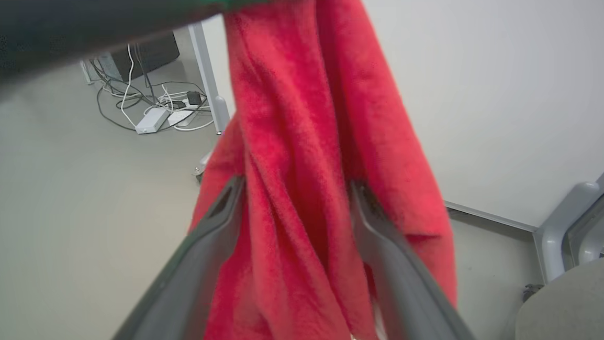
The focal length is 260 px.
Q: Looking from the camera, how much further away is point (537, 235) than point (550, 161)?
A: 96 mm
Q: Looking from the camera, how much further away is point (97, 119) than point (264, 98)?
A: 1144 mm
Q: Looking from the camera, how much further away is point (129, 153) than point (473, 31)?
A: 570 mm
Q: From where this photo was taken, how far away is point (74, 131)?
A: 1156 mm
Q: In the actual world, point (97, 119) is how far from point (129, 153)?
A: 432 mm
